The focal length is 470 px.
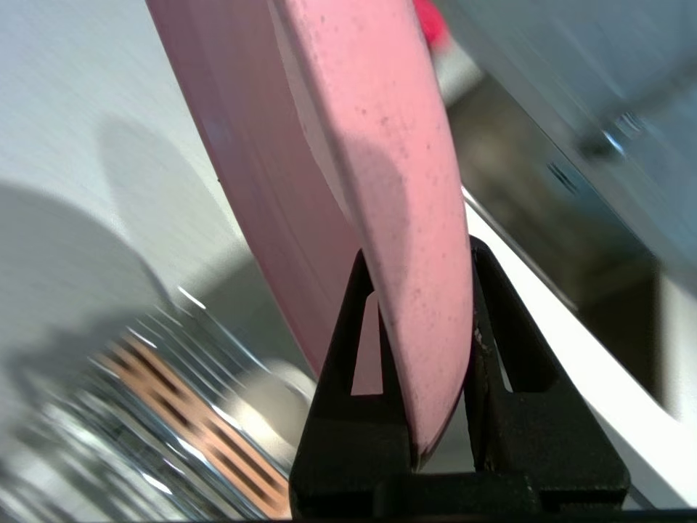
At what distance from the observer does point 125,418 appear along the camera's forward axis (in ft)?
0.884

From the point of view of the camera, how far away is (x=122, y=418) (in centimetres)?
26.9

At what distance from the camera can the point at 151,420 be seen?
0.274 metres

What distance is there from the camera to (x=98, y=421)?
26.2 centimetres

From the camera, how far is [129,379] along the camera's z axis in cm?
27.8

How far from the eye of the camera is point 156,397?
0.921ft

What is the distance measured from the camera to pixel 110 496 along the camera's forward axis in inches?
9.95

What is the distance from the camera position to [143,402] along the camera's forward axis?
276 mm

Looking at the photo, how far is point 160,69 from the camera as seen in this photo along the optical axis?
16.76 inches

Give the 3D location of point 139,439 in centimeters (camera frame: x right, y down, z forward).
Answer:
(-11.4, 9.8, 26.8)
